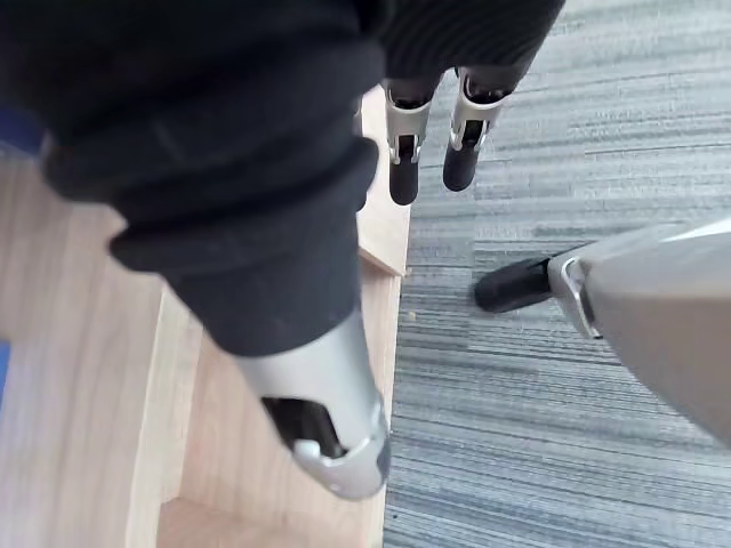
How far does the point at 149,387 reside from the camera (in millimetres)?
170

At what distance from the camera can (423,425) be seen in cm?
56.9

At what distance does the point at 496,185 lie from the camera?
0.583m

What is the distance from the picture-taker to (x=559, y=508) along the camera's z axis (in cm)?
49.1

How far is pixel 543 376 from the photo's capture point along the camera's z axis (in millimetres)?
521

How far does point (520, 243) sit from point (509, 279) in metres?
0.065

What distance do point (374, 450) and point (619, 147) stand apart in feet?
2.129

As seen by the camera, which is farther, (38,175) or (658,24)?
(658,24)

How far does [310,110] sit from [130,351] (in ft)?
0.593

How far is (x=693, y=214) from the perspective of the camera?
0.482 metres

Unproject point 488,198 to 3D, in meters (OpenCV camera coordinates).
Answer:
(0.225, -0.150, 0.585)

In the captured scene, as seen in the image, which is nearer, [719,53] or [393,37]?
[393,37]

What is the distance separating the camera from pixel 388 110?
0.491 feet

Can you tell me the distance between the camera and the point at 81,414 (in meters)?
0.183

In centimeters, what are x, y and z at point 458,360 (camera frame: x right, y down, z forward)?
(16.9, 11.9, 56.5)

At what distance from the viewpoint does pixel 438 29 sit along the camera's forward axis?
0.069 m

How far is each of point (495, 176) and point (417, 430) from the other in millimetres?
444

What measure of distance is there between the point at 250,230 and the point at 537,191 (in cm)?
61.9

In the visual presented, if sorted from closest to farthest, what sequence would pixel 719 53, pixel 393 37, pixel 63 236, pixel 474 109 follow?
pixel 393 37
pixel 474 109
pixel 63 236
pixel 719 53

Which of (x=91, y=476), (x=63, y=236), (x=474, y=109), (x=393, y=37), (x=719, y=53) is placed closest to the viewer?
(x=393, y=37)

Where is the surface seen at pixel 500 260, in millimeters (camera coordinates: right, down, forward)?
(237, -43, 565)

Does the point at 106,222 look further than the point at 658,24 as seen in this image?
No

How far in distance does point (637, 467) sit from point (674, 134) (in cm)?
47.8
